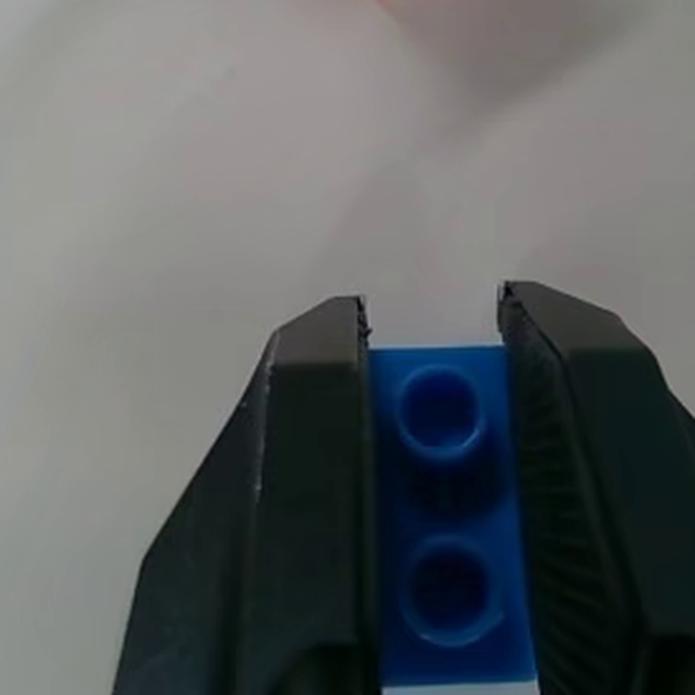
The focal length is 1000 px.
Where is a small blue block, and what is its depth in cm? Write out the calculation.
Pixel: (452, 584)
Edges: (446, 351), (458, 680)
Size in pixels = sqrt((458 - 446)**2 + (680 - 351)**2) = 329 px
Actual size ~ 2.9 cm
Distance from the camera = focal length * actual size / size in pixels = 1000 * 2.9 / 329 = 8.8 cm
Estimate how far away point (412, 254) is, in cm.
11.9
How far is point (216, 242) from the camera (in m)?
0.120
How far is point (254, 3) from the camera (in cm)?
13.5
